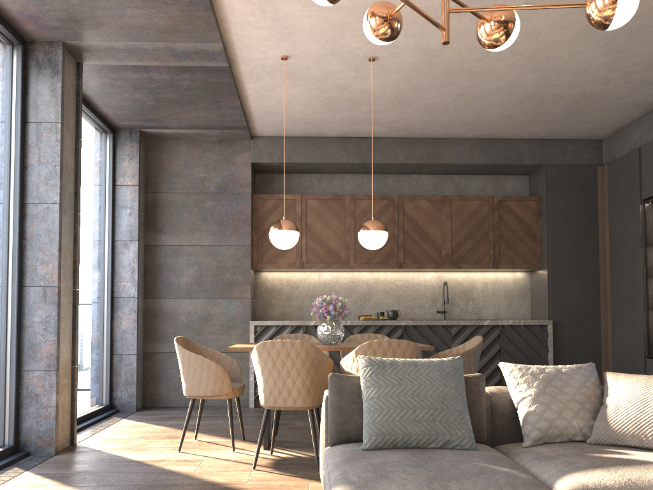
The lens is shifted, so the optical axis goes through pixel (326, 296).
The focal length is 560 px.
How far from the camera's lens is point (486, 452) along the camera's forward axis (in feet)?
8.19

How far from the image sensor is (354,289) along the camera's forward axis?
22.6 ft

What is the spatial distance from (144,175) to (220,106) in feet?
4.82

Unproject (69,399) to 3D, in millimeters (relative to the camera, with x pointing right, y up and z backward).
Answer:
(-1970, -784, -4312)

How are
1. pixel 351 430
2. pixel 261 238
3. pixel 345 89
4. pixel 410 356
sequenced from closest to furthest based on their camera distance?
pixel 351 430 → pixel 410 356 → pixel 345 89 → pixel 261 238

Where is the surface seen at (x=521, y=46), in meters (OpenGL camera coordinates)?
(1.50, 1.92, -4.32)

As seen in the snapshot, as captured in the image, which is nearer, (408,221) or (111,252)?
(111,252)

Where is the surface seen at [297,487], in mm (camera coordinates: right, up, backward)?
(-166, -1093, -3224)

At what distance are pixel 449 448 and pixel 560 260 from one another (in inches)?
182

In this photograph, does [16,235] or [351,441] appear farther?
[16,235]

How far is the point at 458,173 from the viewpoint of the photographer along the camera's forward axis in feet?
22.7

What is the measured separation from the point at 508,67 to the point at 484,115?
109 cm

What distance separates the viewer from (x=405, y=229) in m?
6.58

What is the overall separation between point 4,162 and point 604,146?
6122 millimetres

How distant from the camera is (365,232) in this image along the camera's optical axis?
14.3 ft

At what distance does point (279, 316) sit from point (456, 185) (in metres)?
2.72

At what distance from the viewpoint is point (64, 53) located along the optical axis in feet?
13.6

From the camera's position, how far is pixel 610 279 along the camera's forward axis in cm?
638

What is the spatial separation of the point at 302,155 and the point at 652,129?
3.63 meters

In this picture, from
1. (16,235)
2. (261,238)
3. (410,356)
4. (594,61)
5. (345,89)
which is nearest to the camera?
(410,356)

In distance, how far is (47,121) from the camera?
410 centimetres

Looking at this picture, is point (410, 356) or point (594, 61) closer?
point (410, 356)

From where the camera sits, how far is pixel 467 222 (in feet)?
21.7
